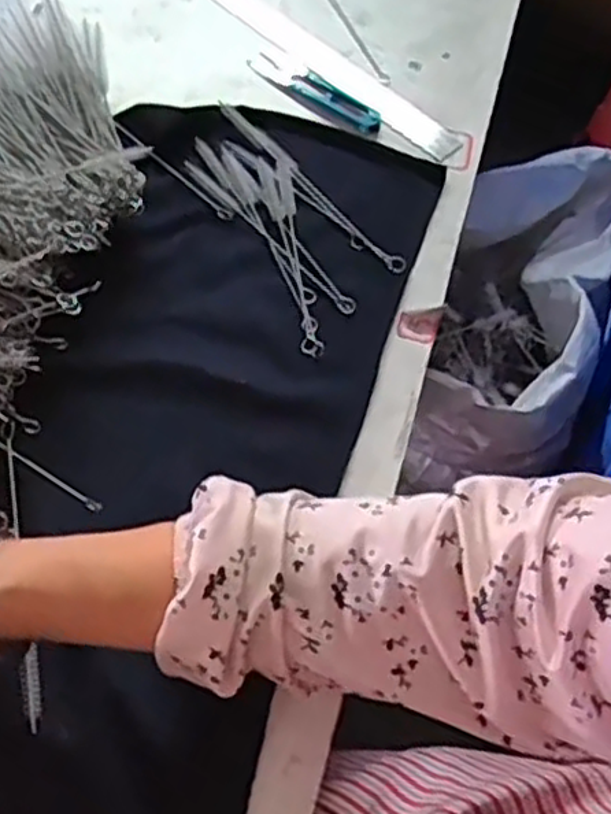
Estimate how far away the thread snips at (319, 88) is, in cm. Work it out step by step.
Opposite edges: (255, 55), (378, 134)
Physical span: about 11.2 cm
Apparent span = sqrt((378 - 255)^2 + (134 - 55)^2) = 146 px
Focal length: about 870 px
Depth = focal length * physical span / apparent span = 870 * 11.2 / 146 = 66.7 cm
